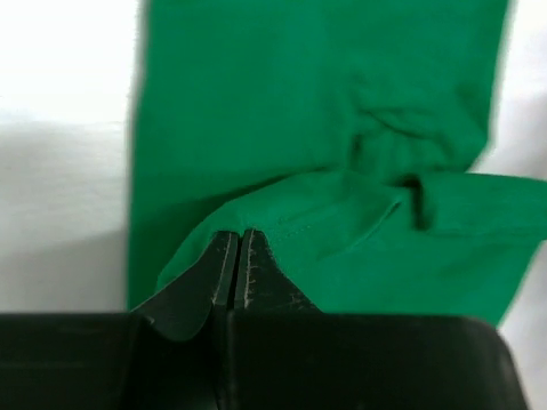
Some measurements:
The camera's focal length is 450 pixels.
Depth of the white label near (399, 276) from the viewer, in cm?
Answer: Can't see any white label.
